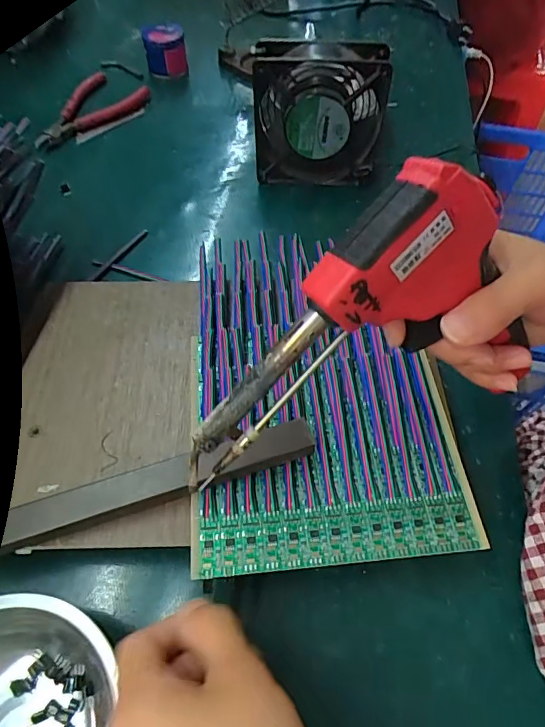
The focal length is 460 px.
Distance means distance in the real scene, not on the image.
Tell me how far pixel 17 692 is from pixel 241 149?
508 mm

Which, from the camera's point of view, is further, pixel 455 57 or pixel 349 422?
pixel 455 57

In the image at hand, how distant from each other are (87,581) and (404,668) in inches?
7.50

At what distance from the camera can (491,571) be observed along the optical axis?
27.8 cm

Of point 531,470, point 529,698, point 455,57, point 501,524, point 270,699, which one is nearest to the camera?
point 270,699

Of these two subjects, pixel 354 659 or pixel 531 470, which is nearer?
pixel 354 659

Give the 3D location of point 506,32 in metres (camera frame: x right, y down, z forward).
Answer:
(0.526, -0.744, 1.030)

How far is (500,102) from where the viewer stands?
3.853ft

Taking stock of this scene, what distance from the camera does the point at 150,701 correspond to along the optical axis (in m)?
0.173

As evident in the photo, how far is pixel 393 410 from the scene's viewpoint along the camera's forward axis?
0.302 m

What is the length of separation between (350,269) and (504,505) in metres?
0.208

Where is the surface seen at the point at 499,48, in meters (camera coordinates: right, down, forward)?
(0.530, -0.734, 1.068)

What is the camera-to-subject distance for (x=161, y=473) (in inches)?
10.29

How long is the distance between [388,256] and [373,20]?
66.4 centimetres

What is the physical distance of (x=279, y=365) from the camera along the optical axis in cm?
21.1

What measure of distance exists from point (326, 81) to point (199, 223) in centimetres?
17.2

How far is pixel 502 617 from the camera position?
266mm

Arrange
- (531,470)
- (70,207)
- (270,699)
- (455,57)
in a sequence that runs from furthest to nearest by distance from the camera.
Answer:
(455,57), (70,207), (531,470), (270,699)

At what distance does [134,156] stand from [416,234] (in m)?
0.397

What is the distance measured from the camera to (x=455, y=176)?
19.0 cm

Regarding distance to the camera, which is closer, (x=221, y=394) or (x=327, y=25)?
(x=221, y=394)

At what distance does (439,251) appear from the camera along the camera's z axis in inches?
8.09

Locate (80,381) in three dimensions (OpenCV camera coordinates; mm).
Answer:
(-133, 12, 316)
